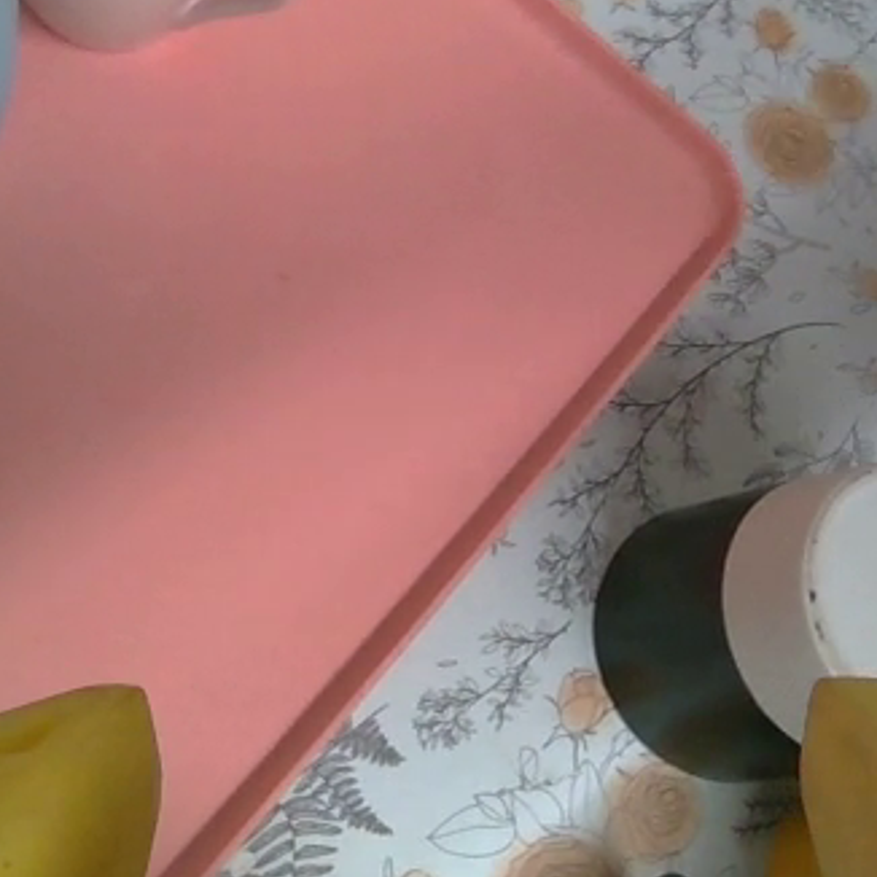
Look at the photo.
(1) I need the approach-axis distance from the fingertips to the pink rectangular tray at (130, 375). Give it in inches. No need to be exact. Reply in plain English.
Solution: In the gripper's forward direction, the gap from the tips to the pink rectangular tray at (130, 375) measures 8 inches.
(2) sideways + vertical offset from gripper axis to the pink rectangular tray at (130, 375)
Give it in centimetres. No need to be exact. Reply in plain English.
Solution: The sideways and vertical offset from the gripper's axis to the pink rectangular tray at (130, 375) is 10 centimetres to the left and 7 centimetres down.
